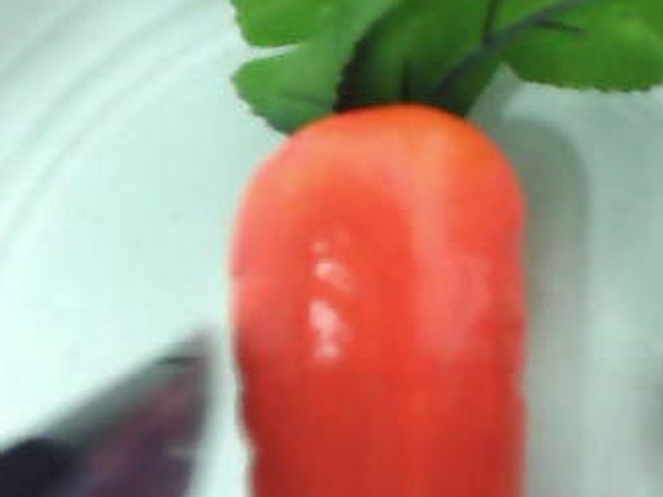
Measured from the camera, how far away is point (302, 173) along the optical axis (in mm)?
122

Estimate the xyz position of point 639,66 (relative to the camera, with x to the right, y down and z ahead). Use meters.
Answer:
(0.047, -0.028, 0.137)

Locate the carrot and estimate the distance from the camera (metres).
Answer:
(380, 343), 0.116 metres

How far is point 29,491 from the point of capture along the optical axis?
9.1cm

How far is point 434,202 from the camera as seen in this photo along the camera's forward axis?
11.7 centimetres

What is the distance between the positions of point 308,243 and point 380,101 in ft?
0.08

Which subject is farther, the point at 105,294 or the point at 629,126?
the point at 105,294

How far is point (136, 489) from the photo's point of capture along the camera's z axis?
0.11 metres

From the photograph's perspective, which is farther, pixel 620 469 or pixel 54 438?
pixel 620 469

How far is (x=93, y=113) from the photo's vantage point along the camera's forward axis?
0.579 feet

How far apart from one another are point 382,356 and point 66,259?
8.5 cm

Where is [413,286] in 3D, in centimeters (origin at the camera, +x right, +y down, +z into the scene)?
(1.0, 0.5, 11.7)

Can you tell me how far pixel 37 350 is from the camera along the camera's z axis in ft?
0.59

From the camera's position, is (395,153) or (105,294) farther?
(105,294)

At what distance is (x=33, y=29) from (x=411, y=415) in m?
0.10

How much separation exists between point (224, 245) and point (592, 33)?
0.244 feet

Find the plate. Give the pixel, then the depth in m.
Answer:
(1, 198), 0.180 m

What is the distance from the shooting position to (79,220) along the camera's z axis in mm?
179

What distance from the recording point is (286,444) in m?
0.12
